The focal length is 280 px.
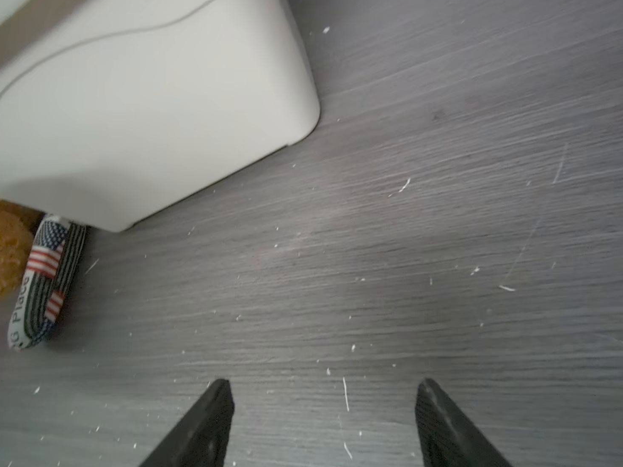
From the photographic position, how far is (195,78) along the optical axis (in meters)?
0.19

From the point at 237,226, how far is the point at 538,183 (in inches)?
9.00

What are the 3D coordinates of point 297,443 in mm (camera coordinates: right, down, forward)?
(-8, 119, 176)

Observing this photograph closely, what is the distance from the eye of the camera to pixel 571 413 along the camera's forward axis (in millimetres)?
126

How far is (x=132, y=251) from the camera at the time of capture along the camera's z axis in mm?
313

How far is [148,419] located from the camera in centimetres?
23.0

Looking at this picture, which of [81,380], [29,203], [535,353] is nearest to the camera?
[535,353]

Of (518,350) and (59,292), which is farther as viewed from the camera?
(59,292)

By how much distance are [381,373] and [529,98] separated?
0.20 m

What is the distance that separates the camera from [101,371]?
270 mm

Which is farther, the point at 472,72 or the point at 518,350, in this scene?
the point at 472,72

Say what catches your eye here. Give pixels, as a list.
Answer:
- newspaper-print glasses case (46, 281)

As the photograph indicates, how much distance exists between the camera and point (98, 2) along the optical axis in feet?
0.47

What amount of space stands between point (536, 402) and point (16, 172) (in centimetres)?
35.6

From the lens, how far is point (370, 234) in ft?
0.67

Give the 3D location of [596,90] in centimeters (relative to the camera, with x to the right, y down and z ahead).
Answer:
(18.4, -8.6, 16.9)

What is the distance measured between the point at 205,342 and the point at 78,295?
0.19 metres

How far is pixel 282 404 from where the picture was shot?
0.619 feet
